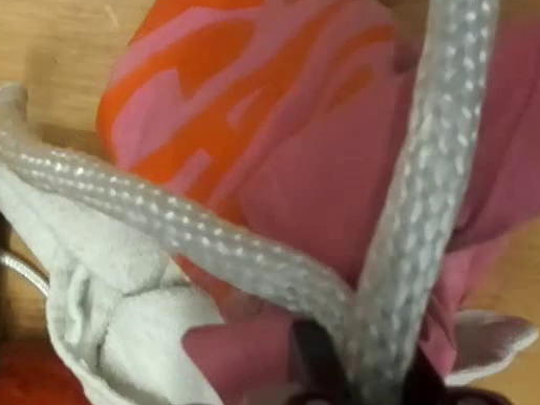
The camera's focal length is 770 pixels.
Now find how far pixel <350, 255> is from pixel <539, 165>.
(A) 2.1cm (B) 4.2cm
B
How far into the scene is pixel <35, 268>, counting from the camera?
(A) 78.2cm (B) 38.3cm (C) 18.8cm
B
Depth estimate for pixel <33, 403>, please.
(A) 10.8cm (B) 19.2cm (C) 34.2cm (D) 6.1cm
C
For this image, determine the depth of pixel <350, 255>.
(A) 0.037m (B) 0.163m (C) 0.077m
B
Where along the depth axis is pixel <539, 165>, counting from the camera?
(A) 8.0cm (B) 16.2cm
B
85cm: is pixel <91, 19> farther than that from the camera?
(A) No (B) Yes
A
